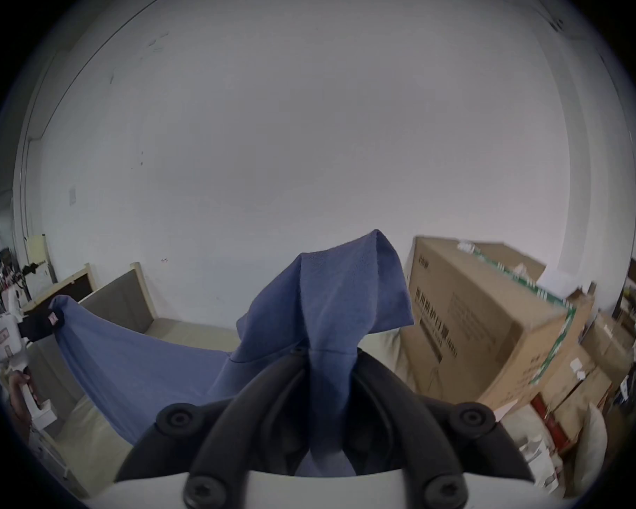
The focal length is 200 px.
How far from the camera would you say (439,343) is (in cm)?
52.6

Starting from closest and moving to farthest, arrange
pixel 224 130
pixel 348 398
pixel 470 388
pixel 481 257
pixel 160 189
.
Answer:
pixel 348 398, pixel 470 388, pixel 481 257, pixel 224 130, pixel 160 189

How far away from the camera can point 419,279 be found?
0.738m

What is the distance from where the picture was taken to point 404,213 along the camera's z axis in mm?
751

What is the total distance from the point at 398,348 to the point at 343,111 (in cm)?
104.4

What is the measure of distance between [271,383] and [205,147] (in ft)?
3.074

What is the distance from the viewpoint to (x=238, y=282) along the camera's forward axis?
35.04 inches

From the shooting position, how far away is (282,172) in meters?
0.726

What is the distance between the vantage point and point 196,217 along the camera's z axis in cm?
79.9

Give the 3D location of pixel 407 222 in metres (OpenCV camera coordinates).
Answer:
(0.372, -0.132, 0.762)

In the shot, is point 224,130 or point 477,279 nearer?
point 477,279

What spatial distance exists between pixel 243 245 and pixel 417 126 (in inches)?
34.94

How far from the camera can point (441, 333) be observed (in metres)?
0.522

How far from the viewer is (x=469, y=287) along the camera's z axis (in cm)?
40.9

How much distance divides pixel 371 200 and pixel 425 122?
41.7cm

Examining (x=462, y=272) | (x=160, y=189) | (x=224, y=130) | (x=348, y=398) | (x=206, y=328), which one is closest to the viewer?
(x=348, y=398)

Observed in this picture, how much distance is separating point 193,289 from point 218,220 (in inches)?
16.61

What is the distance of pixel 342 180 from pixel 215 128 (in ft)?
1.959

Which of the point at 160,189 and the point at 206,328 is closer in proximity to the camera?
the point at 160,189

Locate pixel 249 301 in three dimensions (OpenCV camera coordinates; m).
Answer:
(-0.335, 0.229, 0.920)

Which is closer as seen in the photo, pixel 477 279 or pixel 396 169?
pixel 477 279

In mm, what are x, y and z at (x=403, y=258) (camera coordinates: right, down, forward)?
(373, 17, 816)

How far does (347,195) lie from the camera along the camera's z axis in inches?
29.29
